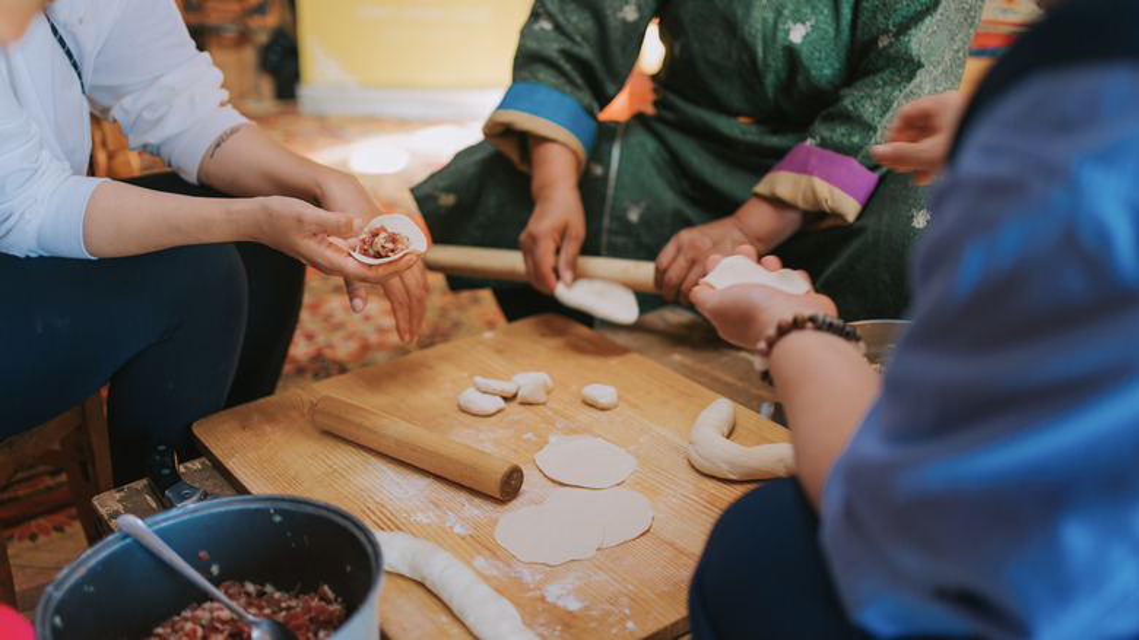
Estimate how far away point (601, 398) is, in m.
1.24
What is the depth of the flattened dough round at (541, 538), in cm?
95.8
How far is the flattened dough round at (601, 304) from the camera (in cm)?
153.6
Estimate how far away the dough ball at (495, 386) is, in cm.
125.7
